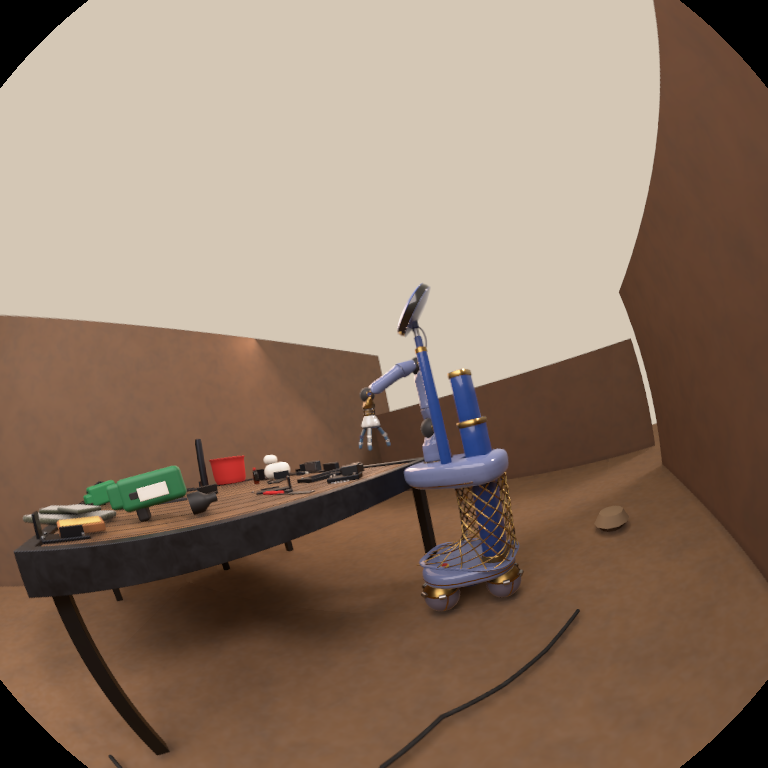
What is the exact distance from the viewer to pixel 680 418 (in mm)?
1328

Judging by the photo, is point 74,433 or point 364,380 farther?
point 364,380

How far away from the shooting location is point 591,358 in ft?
10.072

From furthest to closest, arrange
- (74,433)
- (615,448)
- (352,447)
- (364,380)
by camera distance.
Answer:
1. (364,380)
2. (352,447)
3. (615,448)
4. (74,433)

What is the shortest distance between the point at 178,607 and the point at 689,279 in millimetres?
3609

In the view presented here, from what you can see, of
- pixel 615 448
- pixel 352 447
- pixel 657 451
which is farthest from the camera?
pixel 352 447

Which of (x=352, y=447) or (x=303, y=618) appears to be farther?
(x=352, y=447)

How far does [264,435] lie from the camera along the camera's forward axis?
3436mm

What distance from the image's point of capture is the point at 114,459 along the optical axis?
1912 millimetres

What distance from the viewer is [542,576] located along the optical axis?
120.3cm

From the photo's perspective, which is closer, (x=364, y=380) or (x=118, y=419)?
(x=118, y=419)

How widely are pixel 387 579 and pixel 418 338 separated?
1.588 metres

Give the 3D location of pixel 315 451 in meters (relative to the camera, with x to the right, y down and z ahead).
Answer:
(-0.974, 0.960, 4.003)

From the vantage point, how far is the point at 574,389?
10.531ft

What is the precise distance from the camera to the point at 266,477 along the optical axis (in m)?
2.477

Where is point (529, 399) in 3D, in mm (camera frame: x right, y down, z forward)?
(1952, 208, 3585)

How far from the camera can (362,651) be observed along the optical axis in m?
0.935

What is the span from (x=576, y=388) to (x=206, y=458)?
452.4 centimetres

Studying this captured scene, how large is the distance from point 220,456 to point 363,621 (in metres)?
2.471

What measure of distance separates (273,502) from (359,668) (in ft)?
2.751

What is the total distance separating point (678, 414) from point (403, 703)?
2418 millimetres

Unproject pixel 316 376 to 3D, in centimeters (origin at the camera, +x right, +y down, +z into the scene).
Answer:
(-103.9, -11.6, 441.6)

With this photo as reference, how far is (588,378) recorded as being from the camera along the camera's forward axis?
3.095 m
